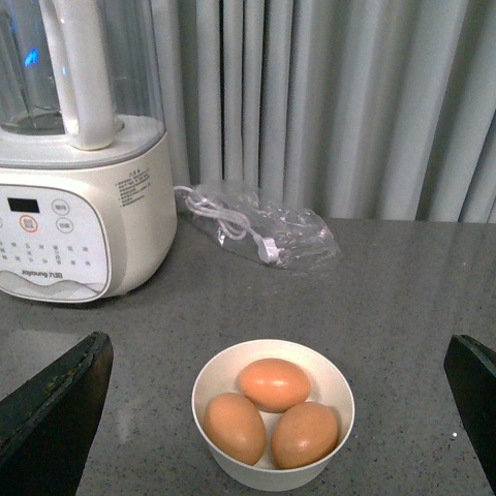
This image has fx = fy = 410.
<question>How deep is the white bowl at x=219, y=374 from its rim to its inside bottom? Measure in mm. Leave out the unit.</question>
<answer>34</answer>
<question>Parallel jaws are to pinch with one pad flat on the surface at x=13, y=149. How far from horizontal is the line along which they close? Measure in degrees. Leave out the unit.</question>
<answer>81</answer>
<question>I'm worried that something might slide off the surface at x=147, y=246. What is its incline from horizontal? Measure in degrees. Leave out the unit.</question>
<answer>88</answer>
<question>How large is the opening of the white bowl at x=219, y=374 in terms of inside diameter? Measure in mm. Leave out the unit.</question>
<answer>106</answer>
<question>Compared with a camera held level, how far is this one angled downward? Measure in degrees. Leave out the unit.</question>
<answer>30</answer>
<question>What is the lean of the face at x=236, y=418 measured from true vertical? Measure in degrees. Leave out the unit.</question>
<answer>84</answer>
